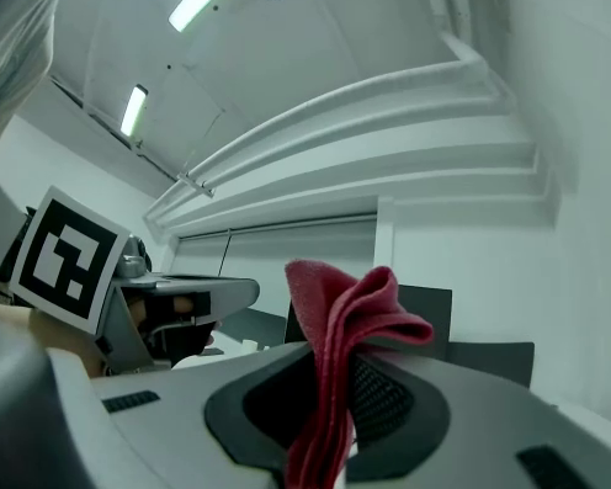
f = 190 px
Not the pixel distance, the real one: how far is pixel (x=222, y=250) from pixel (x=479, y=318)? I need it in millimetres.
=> roughly 2339 mm
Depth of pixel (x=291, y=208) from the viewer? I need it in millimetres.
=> About 1421 mm from the camera.
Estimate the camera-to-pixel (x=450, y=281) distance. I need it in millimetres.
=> The depth is 702 mm.
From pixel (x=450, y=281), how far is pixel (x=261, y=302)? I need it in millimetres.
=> I get 1351 mm.
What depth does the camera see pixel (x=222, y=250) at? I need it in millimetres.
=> Its depth is about 2127 mm.
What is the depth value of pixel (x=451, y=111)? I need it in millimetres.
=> 593 mm, roughly.
